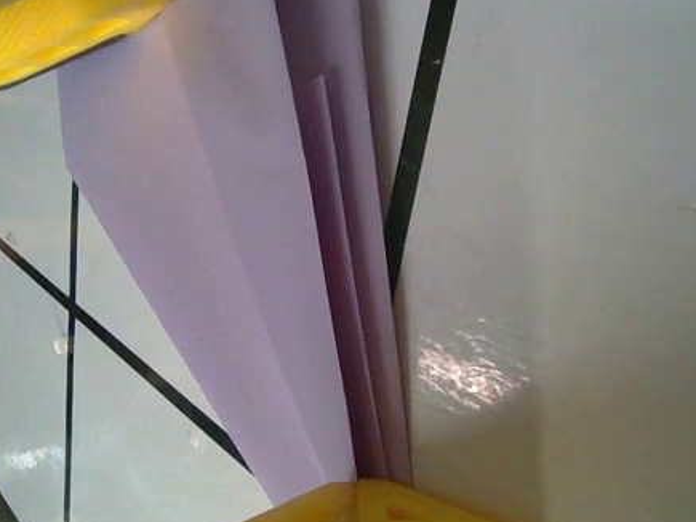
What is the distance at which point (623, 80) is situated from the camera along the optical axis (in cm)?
6.4

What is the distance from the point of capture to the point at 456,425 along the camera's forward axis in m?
0.08

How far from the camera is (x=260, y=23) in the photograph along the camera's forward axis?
0.10 m

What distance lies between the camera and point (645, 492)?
6.7 cm

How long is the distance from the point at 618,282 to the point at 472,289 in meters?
0.02

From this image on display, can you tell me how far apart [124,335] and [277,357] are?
5.8 cm

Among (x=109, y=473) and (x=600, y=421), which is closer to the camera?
(x=600, y=421)

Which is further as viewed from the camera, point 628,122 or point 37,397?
point 37,397

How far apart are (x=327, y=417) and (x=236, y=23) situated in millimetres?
63

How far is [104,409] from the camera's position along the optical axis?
0.16 metres

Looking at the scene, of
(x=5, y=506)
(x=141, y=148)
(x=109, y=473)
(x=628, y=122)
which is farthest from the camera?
(x=5, y=506)

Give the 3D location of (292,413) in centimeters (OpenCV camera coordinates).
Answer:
(-0.9, 2.5, 10.4)

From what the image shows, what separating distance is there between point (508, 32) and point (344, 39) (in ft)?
0.08

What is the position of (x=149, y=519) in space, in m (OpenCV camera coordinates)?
(-0.048, 0.062, 0.148)

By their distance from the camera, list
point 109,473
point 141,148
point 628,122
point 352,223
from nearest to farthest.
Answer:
point 628,122 → point 352,223 → point 141,148 → point 109,473

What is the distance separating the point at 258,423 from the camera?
0.11m

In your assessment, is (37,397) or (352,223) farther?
(37,397)

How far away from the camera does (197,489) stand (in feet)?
0.43

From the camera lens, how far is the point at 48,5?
9.2cm

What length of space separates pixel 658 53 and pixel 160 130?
91 mm

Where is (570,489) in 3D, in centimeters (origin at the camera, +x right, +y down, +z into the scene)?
(2.6, 2.7, 7.3)

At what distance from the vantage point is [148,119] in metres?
0.13
